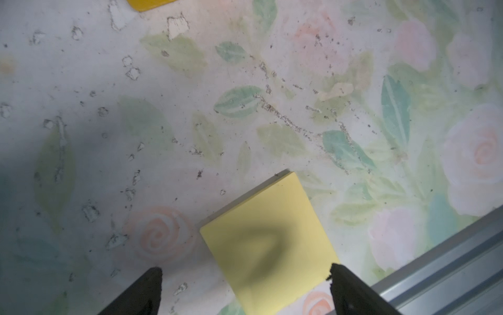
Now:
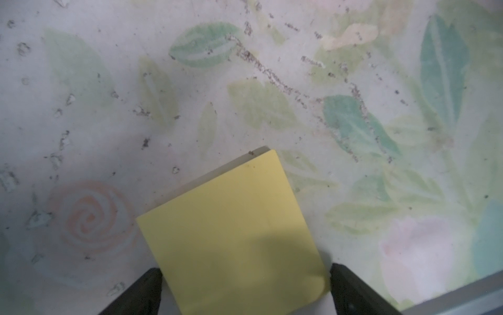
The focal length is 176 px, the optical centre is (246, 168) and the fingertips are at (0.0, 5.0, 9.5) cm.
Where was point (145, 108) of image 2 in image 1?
[198, 148]
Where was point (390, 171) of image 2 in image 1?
[370, 179]
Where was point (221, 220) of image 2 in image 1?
[261, 225]
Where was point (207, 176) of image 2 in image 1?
[246, 194]
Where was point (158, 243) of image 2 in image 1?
[217, 247]
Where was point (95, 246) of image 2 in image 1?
[163, 256]
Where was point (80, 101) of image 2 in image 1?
[148, 147]
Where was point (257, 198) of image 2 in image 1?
[285, 206]
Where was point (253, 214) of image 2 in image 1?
[283, 218]
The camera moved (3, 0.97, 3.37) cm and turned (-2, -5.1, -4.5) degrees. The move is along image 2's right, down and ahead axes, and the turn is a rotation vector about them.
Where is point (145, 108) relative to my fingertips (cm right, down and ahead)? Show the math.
Match in image 1: (198, 148)
Lens distortion: small
Without the rotation = (198, 148) rotated by (2, 5.1, 4.5) degrees = (216, 139)
Shift in x = 216 - 145 = 71 px
Pixels from centre = 216 - 246 = -30 px
Depth = (focal length × move right - pixels from centre × move ahead) / shift = (176 × 3 - (-30) × 3.37) / 71 = (528 - (-101.1)) / 71 = 629.1 / 71 = 8.9 cm
Right of the camera ≈ -5.0 cm
Down from the camera ≈ -2.8 cm
Offset = (right, down, depth) - fingertips = (-5.0, -2.8, 8.9) - (0.0, 5.0, 9.5) = (-5.0, -7.8, -0.6) cm
Would the fingertips close on that exact spot? no
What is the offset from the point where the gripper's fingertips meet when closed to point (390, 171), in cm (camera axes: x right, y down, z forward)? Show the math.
Match in image 1: (370, 179)
Lens distortion: small
Without the rotation = (370, 179) rotated by (2, 5.1, 4.5) degrees = (394, 184)
Shift in y = 184 - 171 = 13 px
Pixels from centre = 184 - 168 = 16 px
Depth = (focal length × move down - pixels from centre × move ahead) / shift = (176 × 0.97 - 16 × 3.37) / 13 = (170.72 - 53.92) / 13 = 116.8 / 13 = 9.0 cm
Right of the camera = (x - centre x) × depth / focal length = (390 - 246) × 9.0 / 176 = 7.4 cm
Down from the camera = (y - centre y) × depth / focal length = (171 - 168) × 9.0 / 176 = 0.2 cm
Offset = (right, down, depth) - fingertips = (7.4, 0.2, 9.0) - (0.0, 5.0, 9.5) = (7.4, -4.8, -0.5) cm
Would the fingertips close on that exact spot? no
